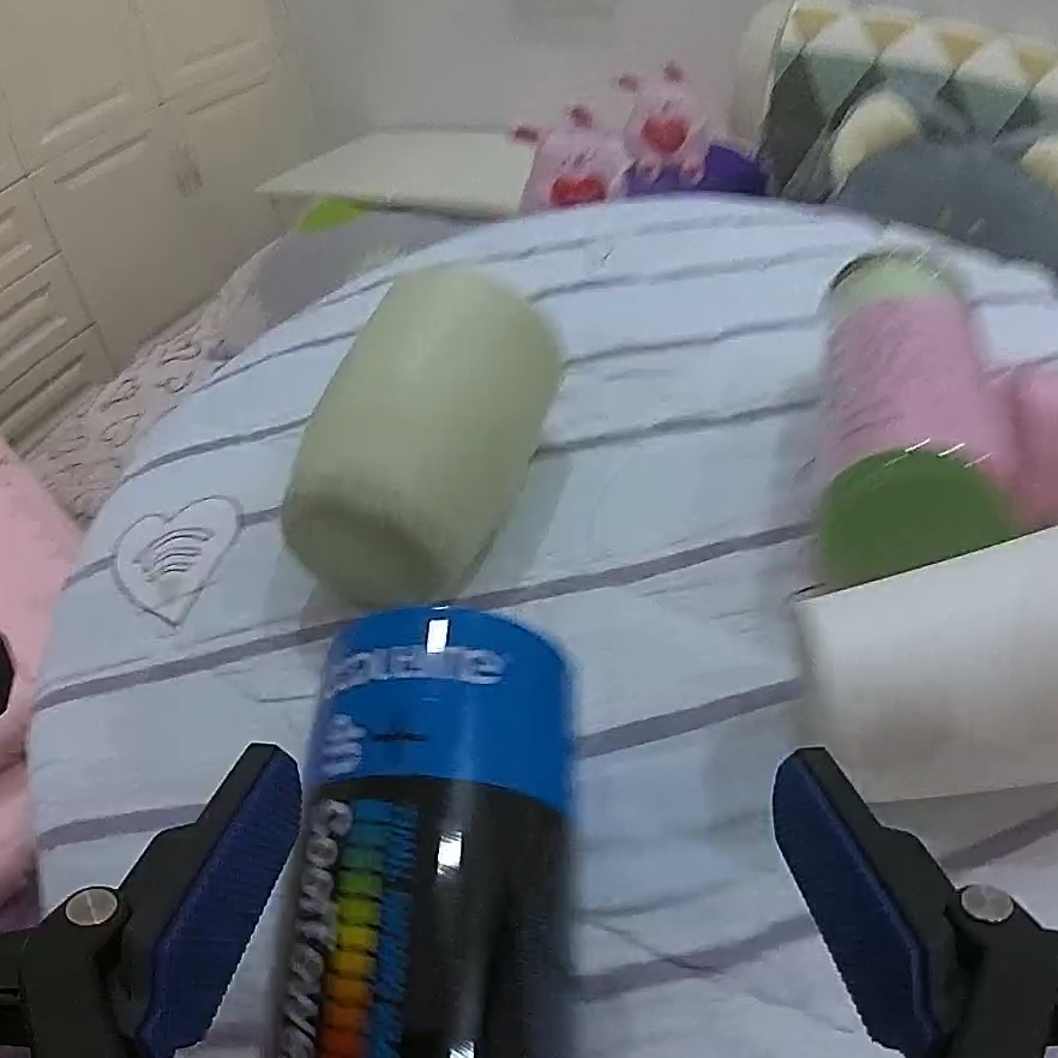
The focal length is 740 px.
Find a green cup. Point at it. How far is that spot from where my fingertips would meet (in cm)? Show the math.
Where the fingertips would meet: pixel (541, 770), depth ≈ 12.9 cm
Green cup: pixel (422, 440), depth ≈ 21.2 cm
Forward = object depth - fingertip depth = 21.2 - 12.9 = 8.3 cm
Right of the fingertips ≈ -3.4 cm
Down from the fingertips ≈ -7.3 cm
Straight-line distance = sqrt(forward^2 + right^2 + down^2) = sqrt(8.3^2 + (-3.4)^2 + (-7.3)^2) = 11.6 cm
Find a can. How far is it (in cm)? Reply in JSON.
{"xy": [428, 860], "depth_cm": 12.6}
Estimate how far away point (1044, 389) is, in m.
0.20
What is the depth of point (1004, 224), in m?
0.65
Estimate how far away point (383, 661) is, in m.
0.15
